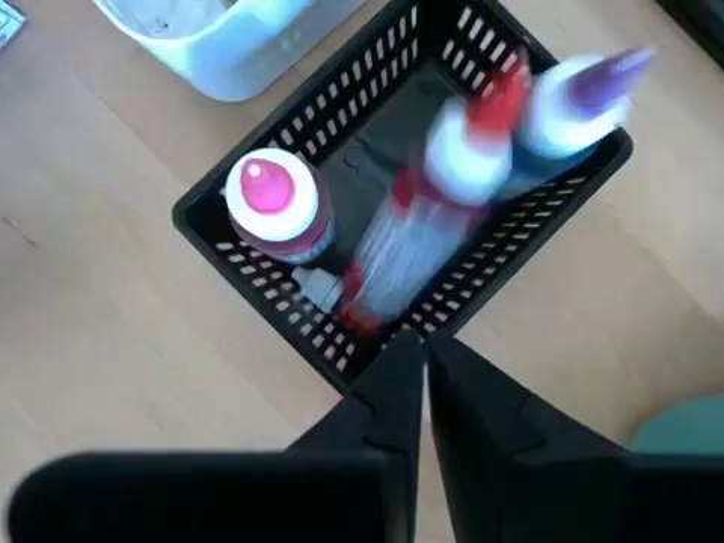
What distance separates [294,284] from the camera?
0.22 m

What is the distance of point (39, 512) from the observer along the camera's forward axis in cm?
3.7

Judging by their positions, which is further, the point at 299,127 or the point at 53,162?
the point at 53,162

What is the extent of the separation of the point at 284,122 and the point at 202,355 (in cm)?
12.2

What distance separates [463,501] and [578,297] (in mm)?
192

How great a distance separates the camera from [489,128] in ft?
0.53

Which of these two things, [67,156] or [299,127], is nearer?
[299,127]

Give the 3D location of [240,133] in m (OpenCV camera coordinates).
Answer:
(-0.061, -0.069, 0.247)

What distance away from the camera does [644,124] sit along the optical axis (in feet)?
0.81

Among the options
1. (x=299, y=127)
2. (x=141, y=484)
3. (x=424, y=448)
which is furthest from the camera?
(x=424, y=448)

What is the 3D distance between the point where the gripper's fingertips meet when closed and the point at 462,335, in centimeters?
14.2

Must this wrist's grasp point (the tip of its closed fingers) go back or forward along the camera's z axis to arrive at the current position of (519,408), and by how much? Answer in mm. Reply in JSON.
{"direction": "back", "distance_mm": 40}

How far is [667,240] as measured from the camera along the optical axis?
0.25 m

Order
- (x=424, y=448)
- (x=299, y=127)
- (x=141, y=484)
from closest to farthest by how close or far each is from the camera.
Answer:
(x=141, y=484) < (x=299, y=127) < (x=424, y=448)

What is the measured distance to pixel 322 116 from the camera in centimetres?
21.5

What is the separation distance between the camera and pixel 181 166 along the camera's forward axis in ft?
0.81

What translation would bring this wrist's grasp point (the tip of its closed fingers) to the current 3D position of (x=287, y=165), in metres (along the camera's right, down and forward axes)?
(-0.039, -0.052, 0.050)

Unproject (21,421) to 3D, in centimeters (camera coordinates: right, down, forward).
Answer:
(-16.6, 7.3, 24.5)

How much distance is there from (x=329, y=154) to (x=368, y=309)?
0.08 meters

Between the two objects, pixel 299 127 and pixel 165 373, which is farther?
pixel 165 373

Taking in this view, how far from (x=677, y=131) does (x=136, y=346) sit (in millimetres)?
297

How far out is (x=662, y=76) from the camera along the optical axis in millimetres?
248

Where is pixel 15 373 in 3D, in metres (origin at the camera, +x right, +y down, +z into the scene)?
(-0.169, 0.050, 0.245)

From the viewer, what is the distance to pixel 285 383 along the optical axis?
0.803 feet

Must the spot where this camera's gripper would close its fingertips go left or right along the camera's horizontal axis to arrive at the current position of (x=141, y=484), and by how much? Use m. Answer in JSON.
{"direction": "left", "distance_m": 0.031}

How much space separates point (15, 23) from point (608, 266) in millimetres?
317

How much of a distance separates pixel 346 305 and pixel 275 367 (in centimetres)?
5.7
